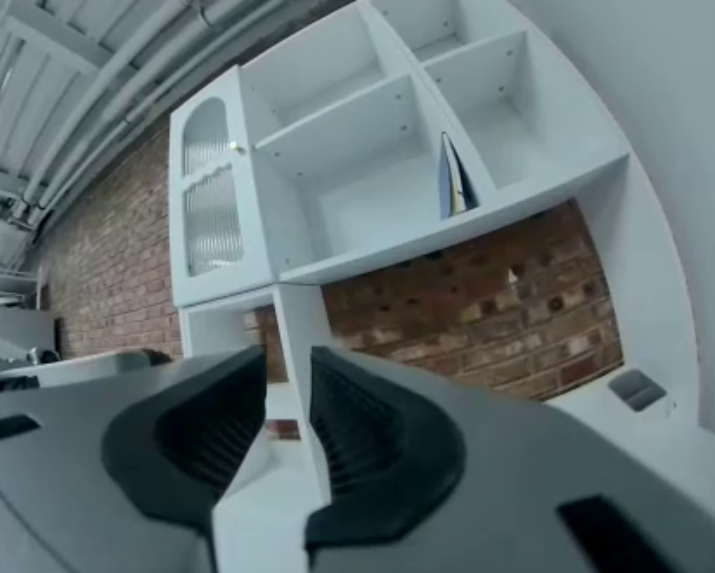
From where the picture was taken, pixel (388,12) is about forty-nine centimetres away.
Looking through the camera, pixel (502,146) is about sixty centimetres away.
Taking depth into account, pixel (388,12) and pixel (295,12) are seventy-eight centimetres apart.
Between pixel (208,284) and pixel (295,12), the lens is nearest to pixel (208,284).
When pixel (135,158) and pixel (234,180) are compared by distance to the camera, the closer is pixel (234,180).
Pixel (449,115) lies at roughly forty-one centimetres from the camera.
From pixel (135,158) to pixel (208,284) it is one hundred forty-two centimetres.
